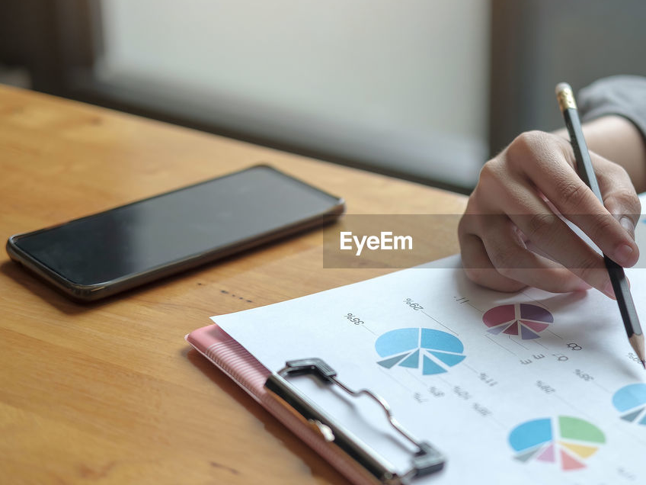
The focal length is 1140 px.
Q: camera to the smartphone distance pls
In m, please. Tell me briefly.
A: The estimated depth of the smartphone from the camera is 0.572 m.
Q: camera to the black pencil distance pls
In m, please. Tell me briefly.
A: The estimated depth of the black pencil from the camera is 0.533 m.
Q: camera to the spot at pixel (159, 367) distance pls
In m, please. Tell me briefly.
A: The estimated depth of the spot at pixel (159, 367) from the camera is 0.477 m.
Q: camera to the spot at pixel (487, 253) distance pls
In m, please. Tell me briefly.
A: The estimated depth of the spot at pixel (487, 253) from the camera is 0.530 m.
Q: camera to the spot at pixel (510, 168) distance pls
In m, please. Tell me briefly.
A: The estimated depth of the spot at pixel (510, 168) from the camera is 0.537 m.
